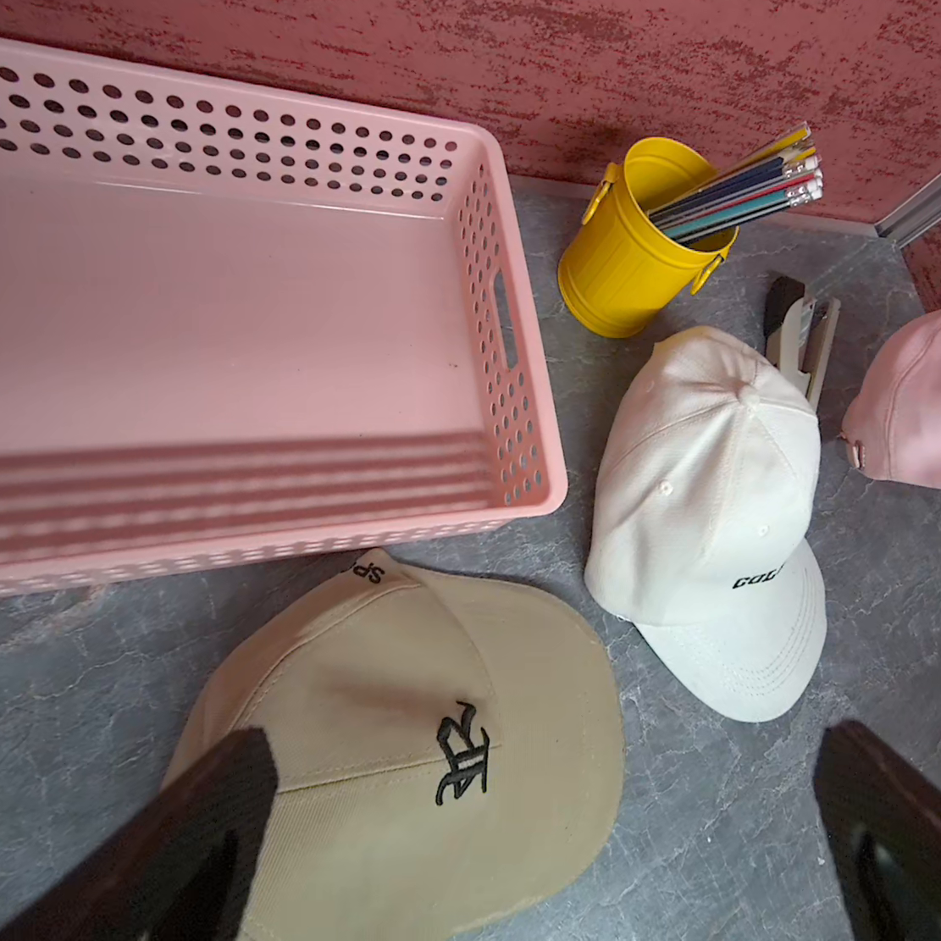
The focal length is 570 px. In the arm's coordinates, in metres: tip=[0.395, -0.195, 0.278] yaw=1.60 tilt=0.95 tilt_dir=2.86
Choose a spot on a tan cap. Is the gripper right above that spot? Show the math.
Tan cap: pixel (429, 692)
Where the gripper would land: (380, 721)
Gap right in the image ≈ 0.026 m
Gap up in the image ≈ 0.012 m
Image right, in the arm's axes = (cos(yaw), sin(yaw)) = (cos(1.60), sin(1.60)) = (-0.029, 1.000)
Image up, in the arm's axes = (-sin(yaw), cos(yaw)) = (-1.000, -0.029)
Move = gap right * image right + gap up * image up = 0.026 * (-0.029, 1.000) + 0.012 * (-1.000, -0.029) = (-0.013, 0.026) m
Goal = tip + move = (0.395, -0.195) + (-0.013, 0.026) = (0.382, -0.169) m
Distance to move = sqrt((-0.013)^2 + 0.026^2) = 0.029 m
Lined up (within 0.02 m)? 0.029 >= 0.02, so no
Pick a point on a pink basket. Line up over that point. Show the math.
Pink basket: pixel (147, 345)
Where the gripper would land: (380, 721)
Gap right in the image ≈ -0.143 m
Gap up in the image ≈ 0.187 m
Image right, in the arm's axes = (cos(yaw), sin(yaw)) = (cos(1.60), sin(1.60)) = (-0.029, 1.000)
Image up, in the arm's axes = (-sin(yaw), cos(yaw)) = (-1.000, -0.029)
Move = gap right * image right + gap up * image up = -0.143 * (-0.029, 1.000) + 0.187 * (-1.000, -0.029) = (-0.183, -0.148) m
Goal = tip + move = (0.395, -0.195) + (-0.183, -0.148) = (0.212, -0.343) m
Distance to move = sqrt((-0.183)^2 + (-0.148)^2) = 0.235 m
Lined up before moving (within 0.02 m)? 0.235 >= 0.02, so no
